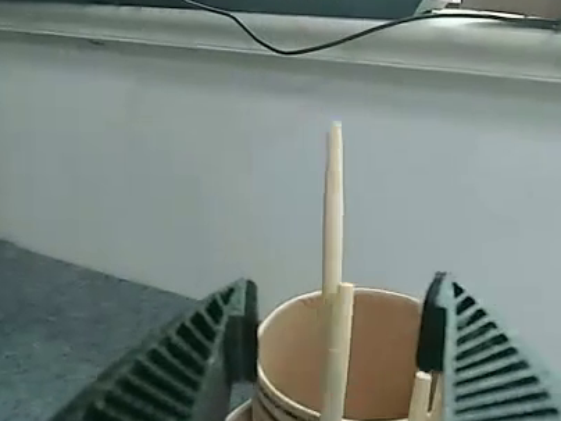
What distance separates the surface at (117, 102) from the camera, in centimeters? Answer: The depth is 64.5 cm.
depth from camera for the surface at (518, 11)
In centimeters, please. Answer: 40.4 cm, roughly.
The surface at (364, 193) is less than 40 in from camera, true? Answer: yep
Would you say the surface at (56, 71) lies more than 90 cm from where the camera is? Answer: nope
